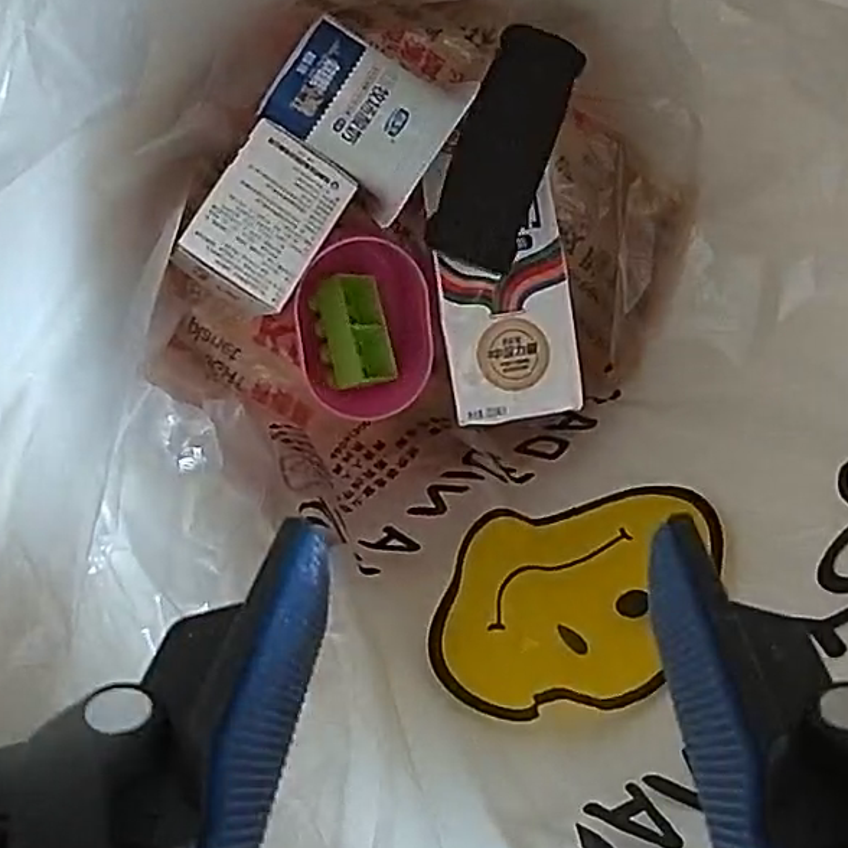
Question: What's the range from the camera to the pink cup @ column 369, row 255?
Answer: 32.0 centimeters

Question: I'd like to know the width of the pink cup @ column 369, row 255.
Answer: 5.2 centimeters

